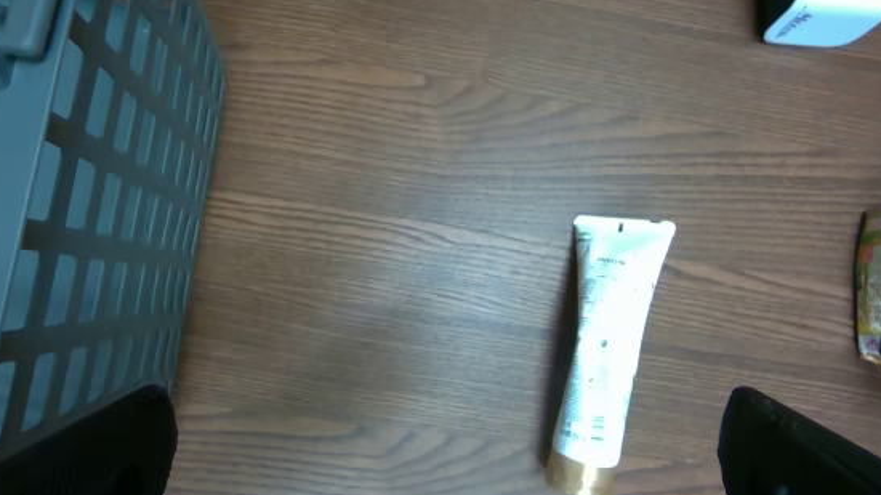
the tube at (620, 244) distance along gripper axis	285 mm
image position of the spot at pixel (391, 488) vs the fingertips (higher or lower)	lower
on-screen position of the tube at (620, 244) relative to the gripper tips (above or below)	above
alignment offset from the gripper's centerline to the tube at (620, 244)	right 139 mm and down 112 mm
